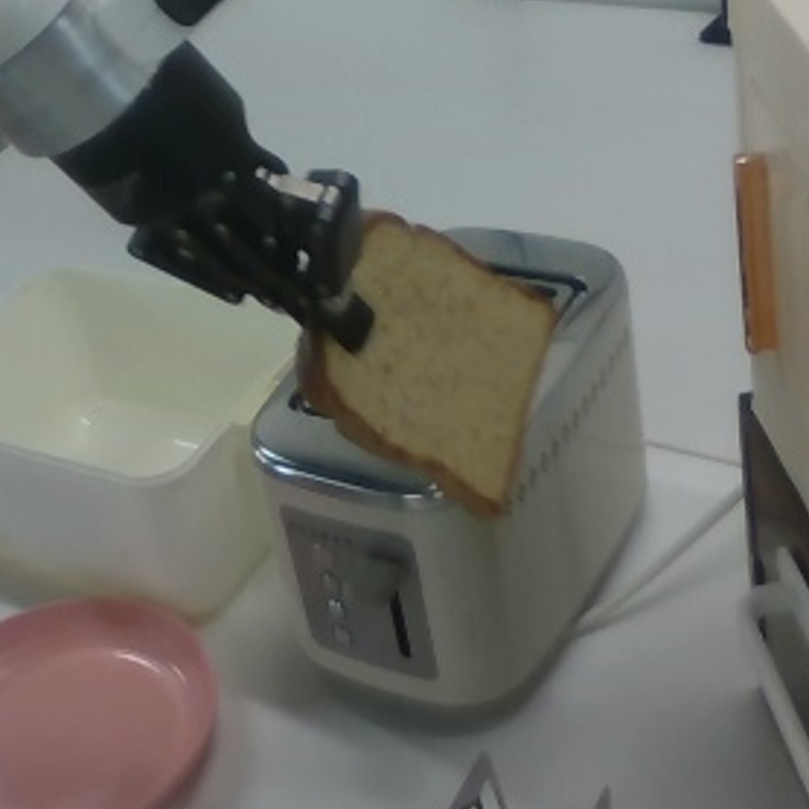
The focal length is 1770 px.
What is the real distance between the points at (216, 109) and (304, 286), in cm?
10.0
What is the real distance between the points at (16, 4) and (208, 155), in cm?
10.6
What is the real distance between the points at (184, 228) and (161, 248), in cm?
3.9
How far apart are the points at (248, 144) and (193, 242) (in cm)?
5.9
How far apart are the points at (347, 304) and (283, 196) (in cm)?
8.0
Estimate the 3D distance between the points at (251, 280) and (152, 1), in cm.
16.3
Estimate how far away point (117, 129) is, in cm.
70.2
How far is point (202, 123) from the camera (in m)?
0.707
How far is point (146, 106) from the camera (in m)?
0.698
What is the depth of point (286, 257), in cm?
76.2
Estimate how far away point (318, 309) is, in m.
0.786
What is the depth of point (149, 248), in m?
0.800
